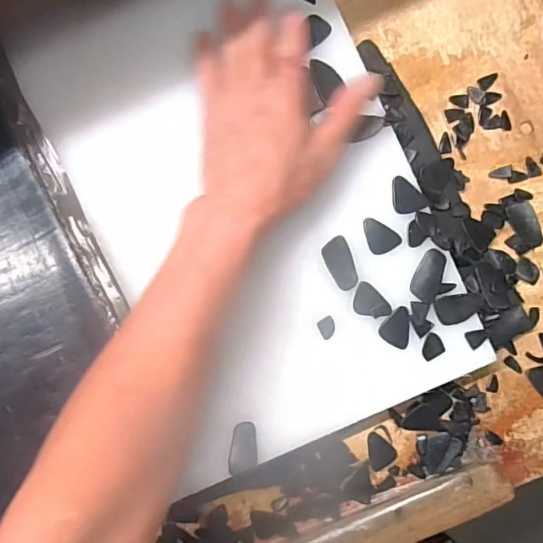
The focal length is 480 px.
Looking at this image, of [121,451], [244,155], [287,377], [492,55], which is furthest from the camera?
[492,55]

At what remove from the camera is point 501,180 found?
1.247 feet

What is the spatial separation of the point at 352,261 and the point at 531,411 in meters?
0.19

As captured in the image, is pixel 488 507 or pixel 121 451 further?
pixel 488 507

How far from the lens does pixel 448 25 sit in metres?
0.39

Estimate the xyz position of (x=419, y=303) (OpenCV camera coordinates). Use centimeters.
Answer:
(10.9, 2.4, 35.0)

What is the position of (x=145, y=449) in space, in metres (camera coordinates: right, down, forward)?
(-0.070, 0.099, 0.264)

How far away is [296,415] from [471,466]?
5.57 inches

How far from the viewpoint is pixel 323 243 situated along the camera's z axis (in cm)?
36.0

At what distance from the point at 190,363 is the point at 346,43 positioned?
10.47 inches

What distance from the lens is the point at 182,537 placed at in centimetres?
38.3

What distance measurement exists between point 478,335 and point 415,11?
10.43 inches

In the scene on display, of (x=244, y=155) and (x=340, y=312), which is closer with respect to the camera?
(x=244, y=155)

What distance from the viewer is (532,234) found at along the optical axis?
374mm

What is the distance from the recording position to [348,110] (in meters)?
0.33

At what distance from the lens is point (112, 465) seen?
25.4cm

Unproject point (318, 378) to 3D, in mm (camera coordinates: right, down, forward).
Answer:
(35, 80, 353)

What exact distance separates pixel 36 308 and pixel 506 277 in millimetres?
365

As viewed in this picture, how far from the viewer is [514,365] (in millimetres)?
371

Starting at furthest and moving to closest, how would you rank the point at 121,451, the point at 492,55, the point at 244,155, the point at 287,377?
the point at 492,55 > the point at 287,377 > the point at 244,155 > the point at 121,451

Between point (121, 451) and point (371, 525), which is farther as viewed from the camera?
point (371, 525)

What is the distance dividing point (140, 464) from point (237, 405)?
0.10 m

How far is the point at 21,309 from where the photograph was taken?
373 millimetres
